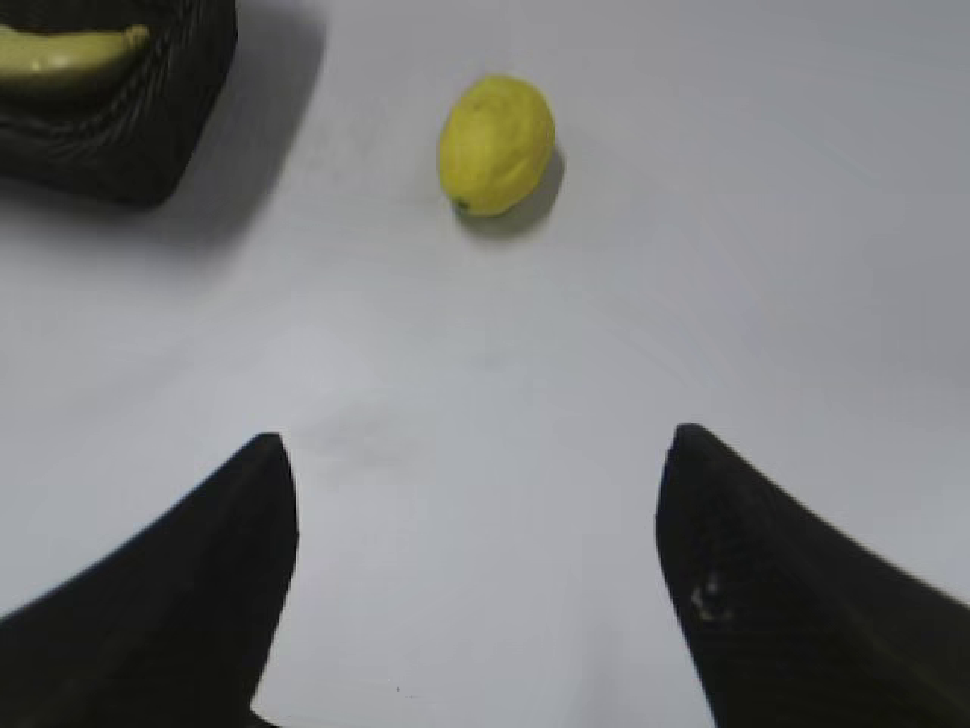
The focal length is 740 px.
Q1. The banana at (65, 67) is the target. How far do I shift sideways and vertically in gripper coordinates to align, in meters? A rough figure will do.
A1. left by 0.23 and up by 0.04

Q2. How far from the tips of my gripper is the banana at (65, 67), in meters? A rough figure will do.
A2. 0.42

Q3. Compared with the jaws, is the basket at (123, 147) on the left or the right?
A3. left

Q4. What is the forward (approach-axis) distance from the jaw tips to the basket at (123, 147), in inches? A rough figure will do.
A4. 10

